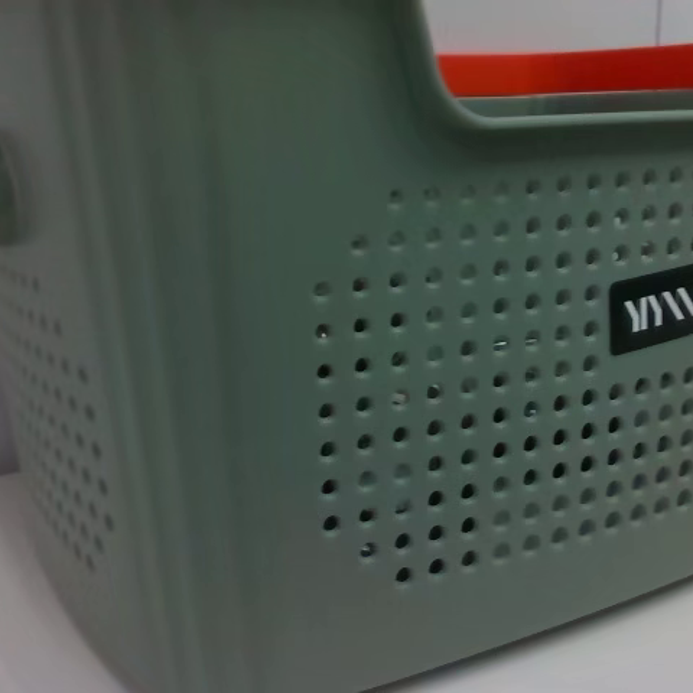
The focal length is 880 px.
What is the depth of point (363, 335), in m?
0.216
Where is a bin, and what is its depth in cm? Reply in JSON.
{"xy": [400, 432], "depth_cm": 22.8}
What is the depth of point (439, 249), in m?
0.221
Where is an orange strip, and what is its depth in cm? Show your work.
Location: (582, 70)
Edge pixels: (587, 51), (589, 92)
Size in pixels = √((589 − 587)² + (92 − 51)²) = 41 px
Real size ≈ 2.3 cm
Depth = focal length × real size / size in pixels = 880 × 2.3 / 41 = 49.4 cm
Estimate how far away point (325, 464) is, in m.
0.220
